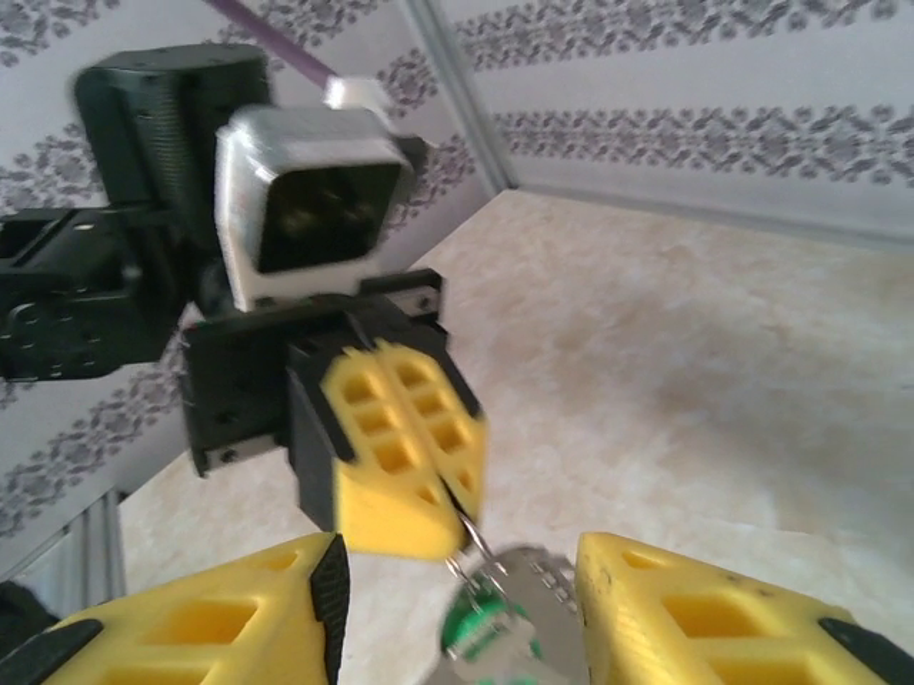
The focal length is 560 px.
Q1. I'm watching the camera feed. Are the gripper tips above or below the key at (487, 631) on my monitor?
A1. above

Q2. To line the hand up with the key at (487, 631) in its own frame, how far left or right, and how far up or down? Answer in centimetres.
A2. right by 0.8 and down by 6.3

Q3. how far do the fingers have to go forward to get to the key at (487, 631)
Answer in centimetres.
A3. 3.5

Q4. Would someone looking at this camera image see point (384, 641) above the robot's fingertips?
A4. no

